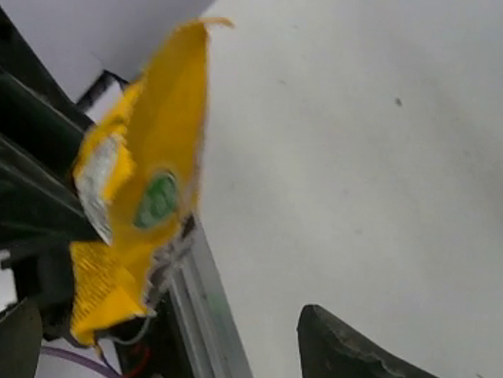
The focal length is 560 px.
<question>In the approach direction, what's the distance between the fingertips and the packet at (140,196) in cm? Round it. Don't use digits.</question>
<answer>Three centimetres.</answer>
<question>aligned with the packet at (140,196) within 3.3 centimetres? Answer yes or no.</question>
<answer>Yes.</answer>
